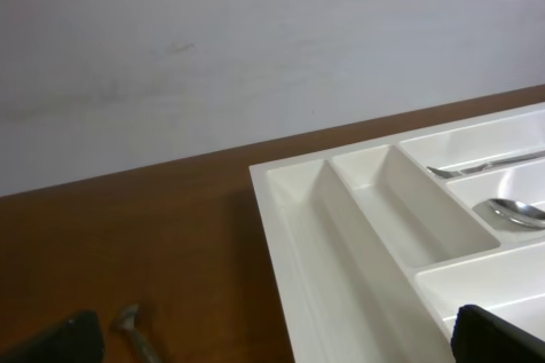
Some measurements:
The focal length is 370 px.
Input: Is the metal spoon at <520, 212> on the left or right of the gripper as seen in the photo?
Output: right
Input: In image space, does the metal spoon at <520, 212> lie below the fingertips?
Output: no
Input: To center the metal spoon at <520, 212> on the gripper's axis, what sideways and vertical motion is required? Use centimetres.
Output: 23.5 cm right and 10.2 cm down
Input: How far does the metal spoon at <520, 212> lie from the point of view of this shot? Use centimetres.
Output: 36.2 cm
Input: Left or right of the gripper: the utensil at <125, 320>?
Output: left
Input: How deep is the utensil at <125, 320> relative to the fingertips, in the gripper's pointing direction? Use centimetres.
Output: 16.9 cm
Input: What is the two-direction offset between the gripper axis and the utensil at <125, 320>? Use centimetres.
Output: 13.4 cm left and 16.5 cm down
